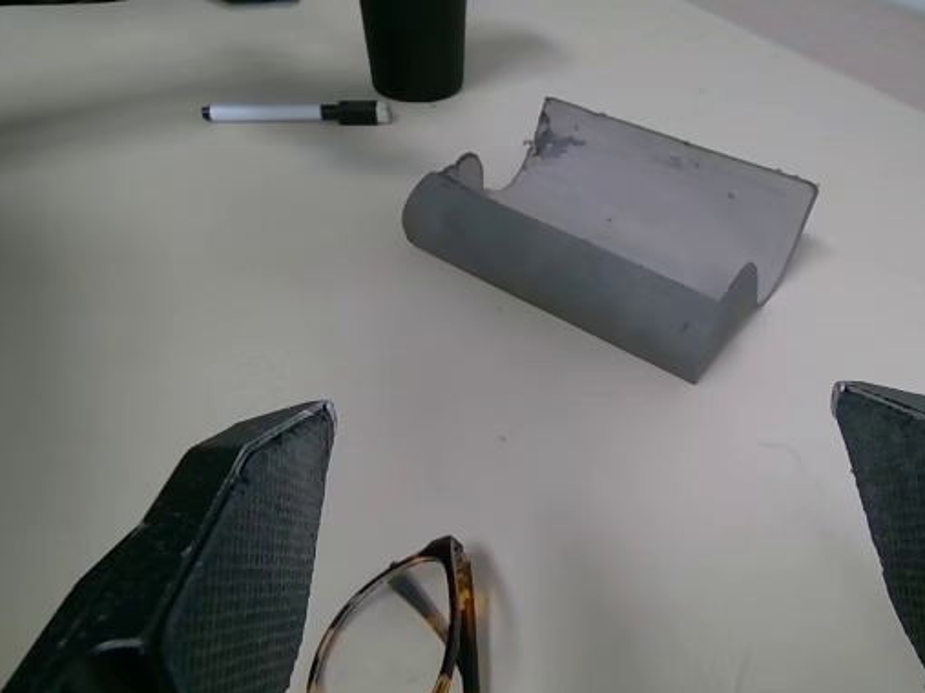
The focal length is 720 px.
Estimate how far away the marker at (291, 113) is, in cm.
42.6
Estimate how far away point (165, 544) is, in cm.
6.4
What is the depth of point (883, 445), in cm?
8.9
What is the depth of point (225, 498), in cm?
6.9
